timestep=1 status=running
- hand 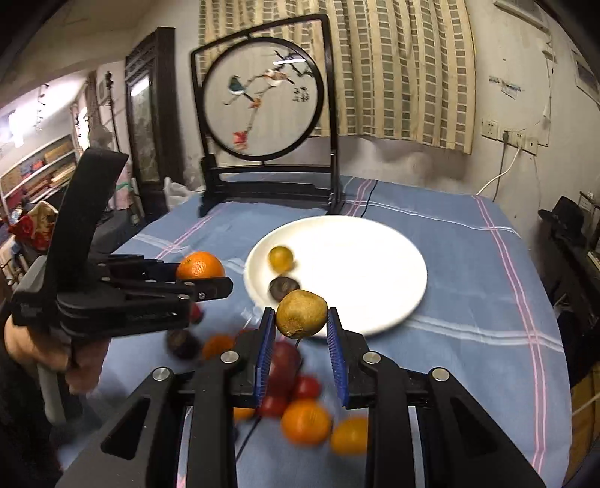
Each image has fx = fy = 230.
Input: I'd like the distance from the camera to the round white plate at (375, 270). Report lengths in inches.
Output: roughly 13.3 in
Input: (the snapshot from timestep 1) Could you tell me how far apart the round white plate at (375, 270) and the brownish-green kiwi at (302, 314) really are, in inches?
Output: roughly 9.9 in
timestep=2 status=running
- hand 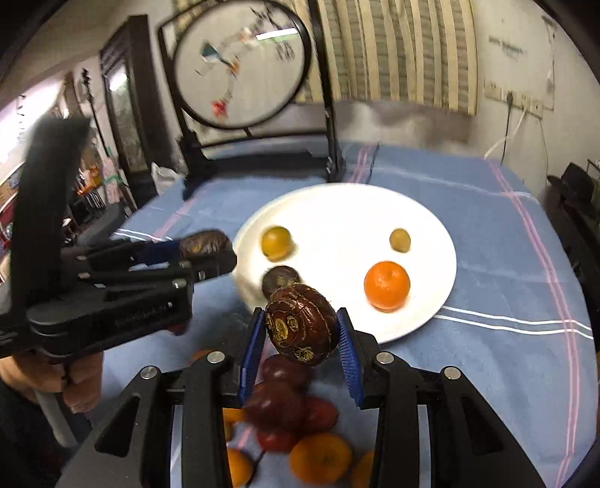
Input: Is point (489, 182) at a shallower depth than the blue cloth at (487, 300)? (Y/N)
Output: N
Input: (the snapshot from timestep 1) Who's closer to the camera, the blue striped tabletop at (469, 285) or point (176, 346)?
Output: point (176, 346)
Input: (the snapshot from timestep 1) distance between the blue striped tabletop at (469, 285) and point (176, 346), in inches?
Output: roughly 16.4 in
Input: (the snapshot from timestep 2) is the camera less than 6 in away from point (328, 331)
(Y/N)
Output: Y
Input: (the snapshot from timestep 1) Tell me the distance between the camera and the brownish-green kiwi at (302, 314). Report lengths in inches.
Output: roughly 4.4 in
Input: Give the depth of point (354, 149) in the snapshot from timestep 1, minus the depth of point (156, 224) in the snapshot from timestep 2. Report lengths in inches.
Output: 24.5 in
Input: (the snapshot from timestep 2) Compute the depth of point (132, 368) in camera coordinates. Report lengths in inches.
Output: roughly 7.5 in
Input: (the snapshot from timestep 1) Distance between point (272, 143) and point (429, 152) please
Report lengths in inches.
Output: roughly 32.3 in
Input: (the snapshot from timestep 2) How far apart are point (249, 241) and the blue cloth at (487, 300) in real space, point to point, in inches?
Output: roughly 11.7 in
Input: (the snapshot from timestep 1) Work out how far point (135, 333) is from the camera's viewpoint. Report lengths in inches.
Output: roughly 3.8 in
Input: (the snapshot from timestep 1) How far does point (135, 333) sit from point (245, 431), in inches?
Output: roughly 5.8 in
